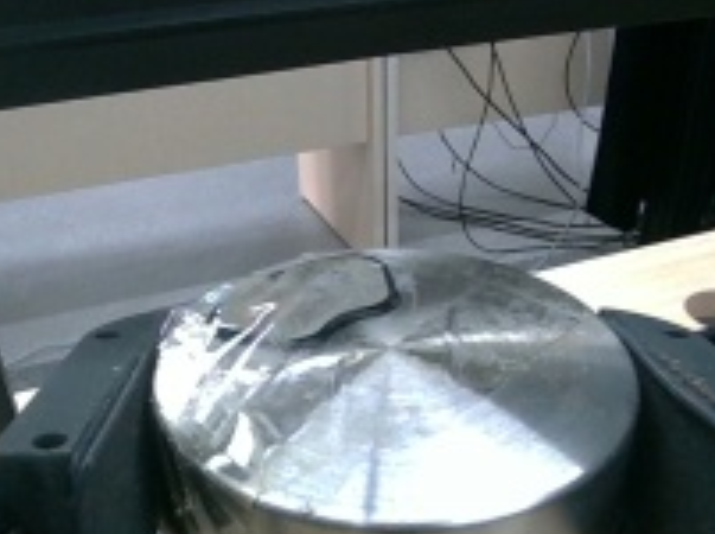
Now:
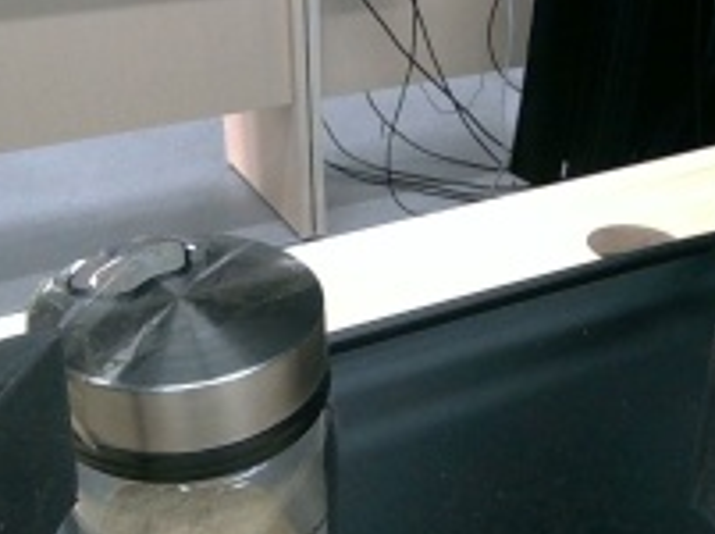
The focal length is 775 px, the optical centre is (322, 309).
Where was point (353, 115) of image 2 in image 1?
[426, 152]
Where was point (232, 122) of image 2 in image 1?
[307, 159]
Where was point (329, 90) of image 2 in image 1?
[404, 130]
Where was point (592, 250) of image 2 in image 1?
[689, 315]
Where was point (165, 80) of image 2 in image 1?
[246, 118]
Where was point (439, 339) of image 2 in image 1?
hidden
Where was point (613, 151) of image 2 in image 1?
[693, 193]
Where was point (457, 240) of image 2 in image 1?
hidden
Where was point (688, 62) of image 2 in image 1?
out of view
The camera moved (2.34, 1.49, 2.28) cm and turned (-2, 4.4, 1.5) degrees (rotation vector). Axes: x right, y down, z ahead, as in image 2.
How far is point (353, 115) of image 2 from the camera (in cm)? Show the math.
In image 1: (426, 152)
Lens distortion: small
Without the rotation = (426, 152) rotated by (2, -4.4, -1.5) degrees = (362, 123)
Parallax in x = 362 - 353 = 9 px, too small to triangulate
Depth ≈ 227.6 cm
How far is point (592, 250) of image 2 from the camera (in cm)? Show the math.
In image 1: (689, 315)
Lens distortion: small
Without the rotation = (689, 315) rotated by (2, -4.4, -1.5) degrees = (618, 280)
Parallax in y = 280 - 250 = 30 px
Pixels from centre = 280 - 309 = -29 px
Depth = (focal length × move down - pixels from centre × move ahead) / parallax = (775 × 1.49 - (-29) × 2.28) / 30 = (1154.75 - (-66.12)) / 30 = 1220.87 / 30 = 40.7 cm
